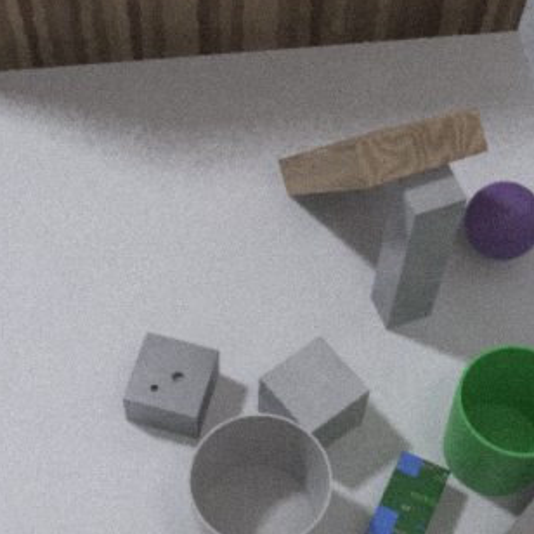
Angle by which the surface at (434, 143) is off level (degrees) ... 35
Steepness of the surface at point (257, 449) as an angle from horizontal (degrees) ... 81
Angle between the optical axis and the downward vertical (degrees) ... 32
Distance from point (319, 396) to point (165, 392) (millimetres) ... 120
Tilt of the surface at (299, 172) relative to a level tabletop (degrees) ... 90
